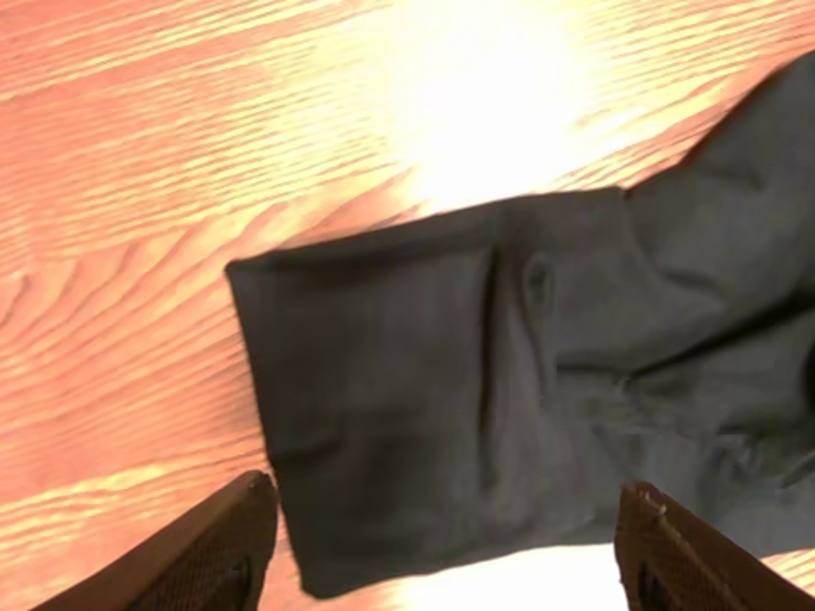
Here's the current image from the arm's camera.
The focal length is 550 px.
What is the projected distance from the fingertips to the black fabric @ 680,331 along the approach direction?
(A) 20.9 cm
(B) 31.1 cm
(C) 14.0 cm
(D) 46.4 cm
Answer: A
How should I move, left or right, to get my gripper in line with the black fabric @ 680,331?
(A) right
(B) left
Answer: A
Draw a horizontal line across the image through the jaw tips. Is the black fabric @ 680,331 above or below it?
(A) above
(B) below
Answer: A
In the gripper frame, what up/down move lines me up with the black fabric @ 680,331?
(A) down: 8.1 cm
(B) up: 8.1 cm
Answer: A
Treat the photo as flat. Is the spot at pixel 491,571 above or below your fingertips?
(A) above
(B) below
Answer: B
